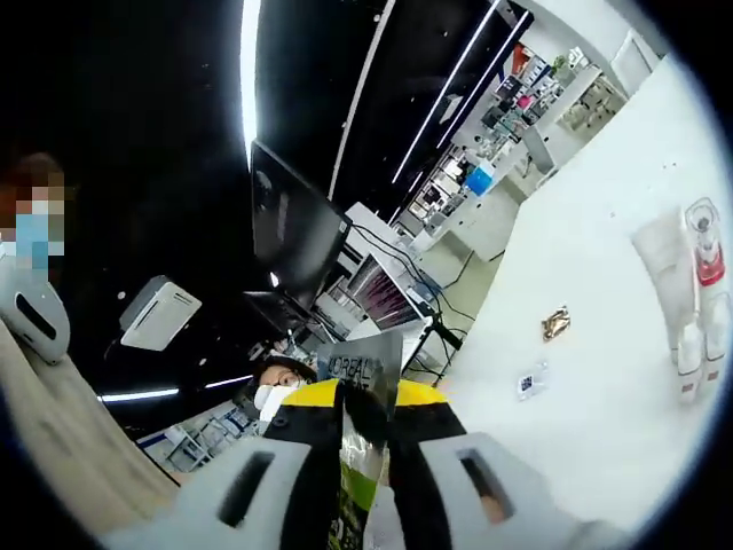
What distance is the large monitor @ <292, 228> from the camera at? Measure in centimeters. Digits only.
63.8
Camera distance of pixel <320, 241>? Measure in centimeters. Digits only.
58.4
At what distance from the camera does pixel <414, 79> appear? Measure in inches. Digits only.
113.3
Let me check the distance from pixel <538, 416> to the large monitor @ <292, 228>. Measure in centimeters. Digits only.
69.0
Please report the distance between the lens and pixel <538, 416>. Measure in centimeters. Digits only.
23.2
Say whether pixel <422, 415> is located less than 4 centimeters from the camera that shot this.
No.
